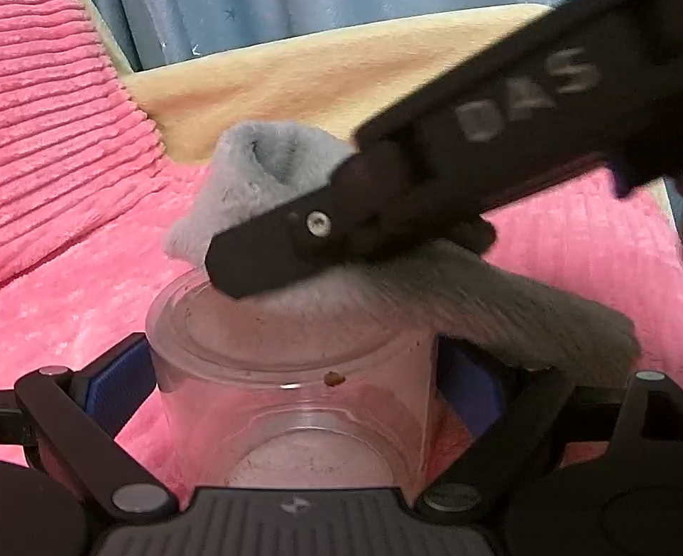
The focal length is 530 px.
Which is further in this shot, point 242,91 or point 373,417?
point 242,91

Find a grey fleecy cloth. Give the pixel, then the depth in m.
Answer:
(510, 303), 0.117 m

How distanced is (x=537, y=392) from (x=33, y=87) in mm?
553

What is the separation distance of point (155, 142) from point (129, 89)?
0.078 m

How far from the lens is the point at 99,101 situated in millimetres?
543

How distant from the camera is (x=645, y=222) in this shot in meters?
0.347

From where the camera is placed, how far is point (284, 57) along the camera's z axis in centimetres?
52.3

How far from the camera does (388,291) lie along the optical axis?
0.120 metres

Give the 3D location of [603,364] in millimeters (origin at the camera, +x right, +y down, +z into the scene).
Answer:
(62, 22, 114)

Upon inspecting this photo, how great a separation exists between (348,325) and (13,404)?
0.076 m

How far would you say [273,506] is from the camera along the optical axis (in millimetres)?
62

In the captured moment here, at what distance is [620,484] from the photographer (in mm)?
61

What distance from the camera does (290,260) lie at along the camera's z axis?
0.381 ft

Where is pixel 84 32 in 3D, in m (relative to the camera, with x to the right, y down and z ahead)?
(-0.310, -0.290, 0.535)

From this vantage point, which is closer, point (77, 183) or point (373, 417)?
point (373, 417)

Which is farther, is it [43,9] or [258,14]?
[258,14]

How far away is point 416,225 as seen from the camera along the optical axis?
0.307 feet

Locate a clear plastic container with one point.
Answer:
(292, 366)

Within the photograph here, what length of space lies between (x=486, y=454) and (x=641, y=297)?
0.806ft
